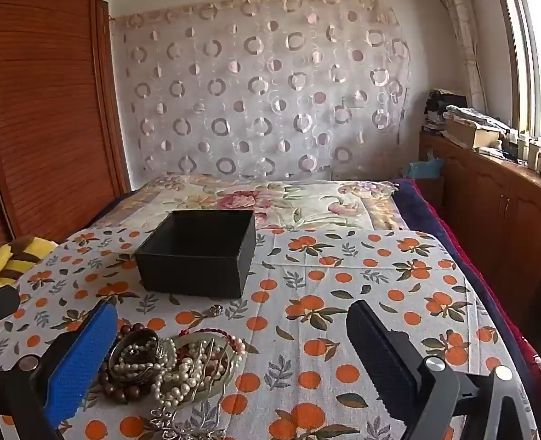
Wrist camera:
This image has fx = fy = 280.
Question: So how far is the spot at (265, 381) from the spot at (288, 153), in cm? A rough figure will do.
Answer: 209

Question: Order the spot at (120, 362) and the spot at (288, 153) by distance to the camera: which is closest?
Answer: spot at (120, 362)

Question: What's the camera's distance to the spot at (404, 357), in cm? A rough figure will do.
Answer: 7

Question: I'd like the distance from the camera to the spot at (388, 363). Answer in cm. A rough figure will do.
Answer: 7

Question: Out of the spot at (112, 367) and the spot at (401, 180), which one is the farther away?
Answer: spot at (401, 180)

